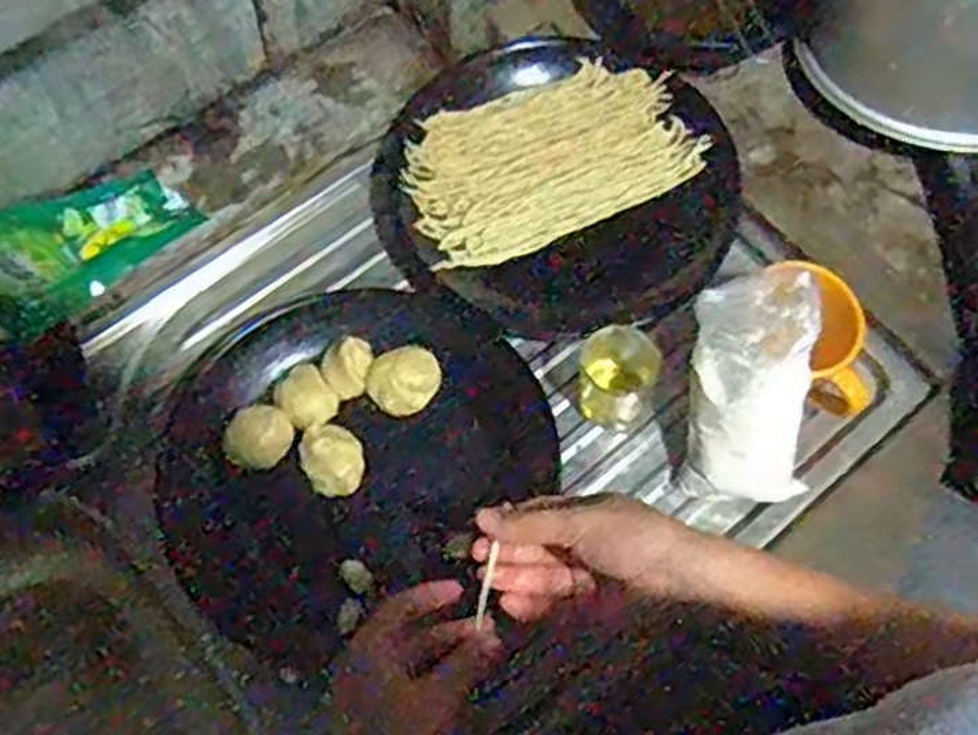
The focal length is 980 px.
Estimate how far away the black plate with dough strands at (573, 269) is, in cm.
72.5
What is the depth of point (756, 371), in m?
0.601
